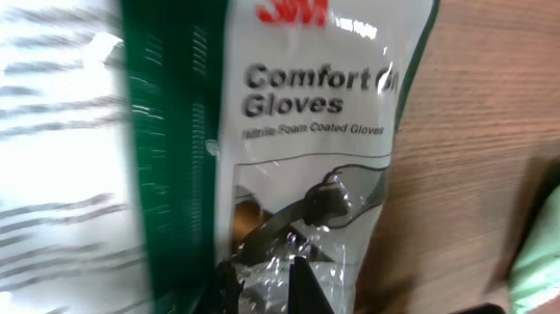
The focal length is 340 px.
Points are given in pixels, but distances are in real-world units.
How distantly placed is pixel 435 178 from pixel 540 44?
7.2 centimetres

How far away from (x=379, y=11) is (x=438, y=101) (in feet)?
0.16

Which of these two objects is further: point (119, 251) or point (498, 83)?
point (498, 83)

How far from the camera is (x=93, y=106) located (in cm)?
7.3

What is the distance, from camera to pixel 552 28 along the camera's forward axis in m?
0.14

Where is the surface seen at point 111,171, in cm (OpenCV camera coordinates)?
(-4.1, 0.3, 8.0)

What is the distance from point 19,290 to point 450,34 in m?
0.15

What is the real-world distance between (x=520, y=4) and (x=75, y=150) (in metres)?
0.16

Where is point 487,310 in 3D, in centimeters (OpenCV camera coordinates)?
(10.1, 7.4, 16.4)

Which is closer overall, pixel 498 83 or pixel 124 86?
pixel 124 86

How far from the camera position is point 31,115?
68mm

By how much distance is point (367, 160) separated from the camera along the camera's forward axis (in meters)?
0.12

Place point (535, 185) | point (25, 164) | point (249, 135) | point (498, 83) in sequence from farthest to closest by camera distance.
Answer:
point (535, 185)
point (498, 83)
point (249, 135)
point (25, 164)

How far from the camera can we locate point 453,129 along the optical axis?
139 millimetres

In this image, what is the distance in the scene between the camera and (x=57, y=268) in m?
0.08

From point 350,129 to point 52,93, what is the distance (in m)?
0.08

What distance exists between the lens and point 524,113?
162 millimetres

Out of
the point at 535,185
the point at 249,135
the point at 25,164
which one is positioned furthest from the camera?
the point at 535,185

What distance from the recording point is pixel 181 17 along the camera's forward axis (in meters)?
0.07

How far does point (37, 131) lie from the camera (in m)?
0.07

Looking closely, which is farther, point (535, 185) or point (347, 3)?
point (535, 185)

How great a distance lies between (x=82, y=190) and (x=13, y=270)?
0.084ft

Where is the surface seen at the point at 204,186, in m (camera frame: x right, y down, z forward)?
(-0.021, 0.008, 0.093)
